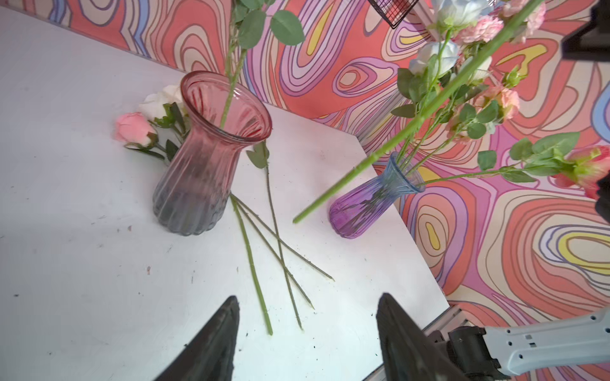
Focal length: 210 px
In this picture, how far from the camera is the spot at x=217, y=203? In cm, please. Use a full sentence.
Measured from the camera, the spot at x=217, y=203 is 30.8 cm away.
Find the real distance, not the image one, between the spot at x=297, y=370 and the spot at x=54, y=113. In cm, please. Use a full sentence.
The vector from the spot at x=297, y=370 to the spot at x=54, y=113 has a length of 52.5 cm.
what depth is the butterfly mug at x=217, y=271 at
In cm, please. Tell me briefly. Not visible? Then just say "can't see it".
can't see it
Is the white bloom at x=158, y=102 less than 30 cm away from where the picture was taken? Not visible? Then just say "can't see it".
Nope.
Give me the difference in range between the spot at x=537, y=110 and the pink bud at x=132, y=129, the first being farther. In cm, please. Use a full sentence. Not visible? Then just say "can't see it".
The offset in depth of the spot at x=537, y=110 relative to the pink bud at x=132, y=129 is 25.1 cm.
